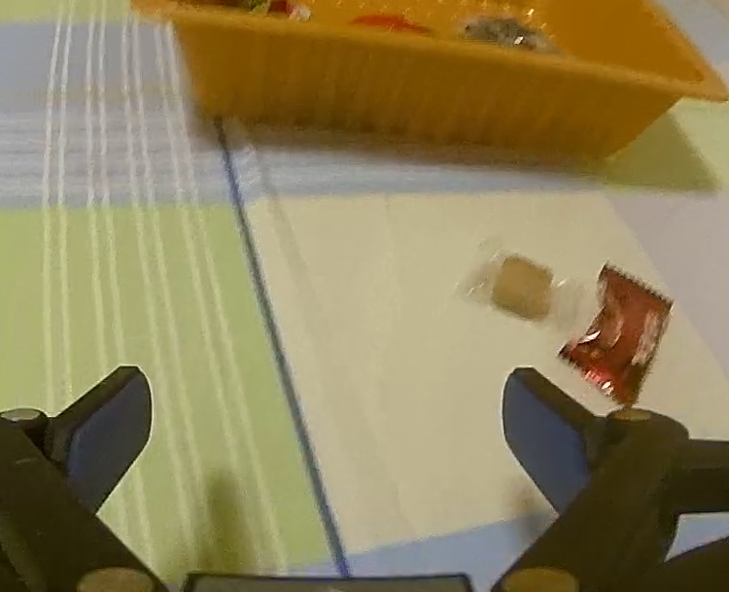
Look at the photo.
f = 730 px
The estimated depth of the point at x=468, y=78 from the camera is 298 millimeters.
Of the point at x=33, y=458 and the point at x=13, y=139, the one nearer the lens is the point at x=33, y=458.
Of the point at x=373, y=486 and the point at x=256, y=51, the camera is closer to the point at x=373, y=486.
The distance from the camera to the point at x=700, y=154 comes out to 395 millimeters.
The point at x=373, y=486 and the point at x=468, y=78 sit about 175 millimeters from each other.
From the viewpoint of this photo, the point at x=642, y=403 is 262 millimeters away.
